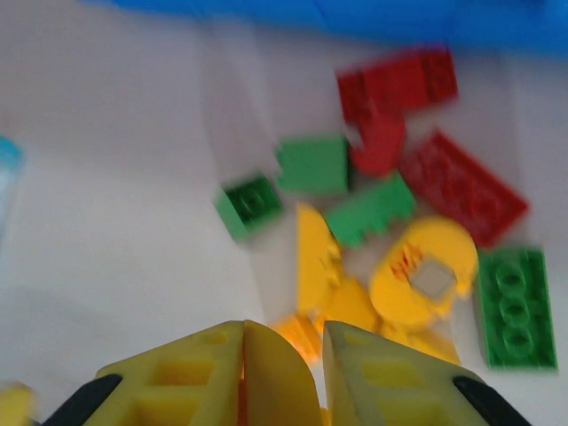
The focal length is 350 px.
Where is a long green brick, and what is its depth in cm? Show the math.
Position in the image: (367, 213)
Endpoints: (332, 232), (410, 190)
Size in pixels = √((410 - 332)² + (232 - 190)²) = 89 px
Actual size ≈ 4.8 cm
Distance from the camera = focal length · actual size / size in pixels = 350 · 4.8 / 89 = 18.9 cm
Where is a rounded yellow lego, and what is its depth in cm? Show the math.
Position in the image: (429, 270)
Endpoints: (390, 323), (463, 229)
Size in pixels = √((463 - 390)² + (323 - 229)²) = 119 px
Actual size ≈ 6.3 cm
Distance from the camera = focal length · actual size / size in pixels = 350 · 6.3 / 119 = 18.5 cm
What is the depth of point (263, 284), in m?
0.248
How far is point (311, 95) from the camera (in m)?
0.232
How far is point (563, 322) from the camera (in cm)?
19.3
